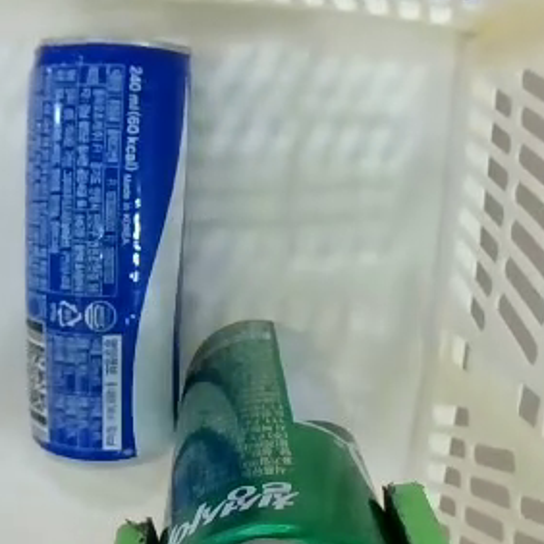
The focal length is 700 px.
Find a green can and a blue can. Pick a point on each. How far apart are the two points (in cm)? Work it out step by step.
Green can: pixel (271, 502), depth ≈ 11.7 cm
Blue can: pixel (103, 242), depth ≈ 20.0 cm
Gap in the image plane ≈ 7.0 cm
Depth gap = 20.0 − 11.7 = 8.3 cm
Straight-line distance = √(gap in the image plane² + depth gap²) = √(7.0² + 8.3²) = 10.9 cm
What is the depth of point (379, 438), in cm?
27.2
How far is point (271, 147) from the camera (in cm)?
24.2
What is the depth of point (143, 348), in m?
0.21
